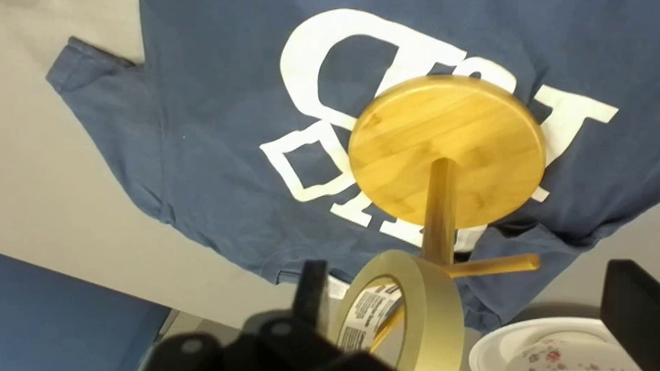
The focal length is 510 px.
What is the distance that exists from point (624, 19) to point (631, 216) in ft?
0.575

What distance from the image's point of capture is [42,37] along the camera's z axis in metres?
0.447

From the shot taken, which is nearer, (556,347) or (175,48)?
(175,48)

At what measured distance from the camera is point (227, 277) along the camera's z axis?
2.118ft

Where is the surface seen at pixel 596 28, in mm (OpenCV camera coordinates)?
(175, -103, 329)

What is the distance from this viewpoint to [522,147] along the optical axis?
39.1 cm

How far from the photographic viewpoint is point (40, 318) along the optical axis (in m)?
0.952

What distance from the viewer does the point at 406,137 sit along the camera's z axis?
411 mm

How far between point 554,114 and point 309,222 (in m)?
0.262

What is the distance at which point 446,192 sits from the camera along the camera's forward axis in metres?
0.391

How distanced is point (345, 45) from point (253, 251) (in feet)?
0.946

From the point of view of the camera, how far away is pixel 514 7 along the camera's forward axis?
0.333 meters

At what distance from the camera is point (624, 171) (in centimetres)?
39.7

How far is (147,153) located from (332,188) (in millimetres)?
183

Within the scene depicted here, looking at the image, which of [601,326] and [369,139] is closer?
[369,139]

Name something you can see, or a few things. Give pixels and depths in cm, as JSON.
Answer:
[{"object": "tape", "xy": [437, 328], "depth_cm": 25.1}]

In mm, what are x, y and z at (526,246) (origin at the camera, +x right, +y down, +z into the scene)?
(183, 57, 462)

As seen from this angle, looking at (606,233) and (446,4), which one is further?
(606,233)
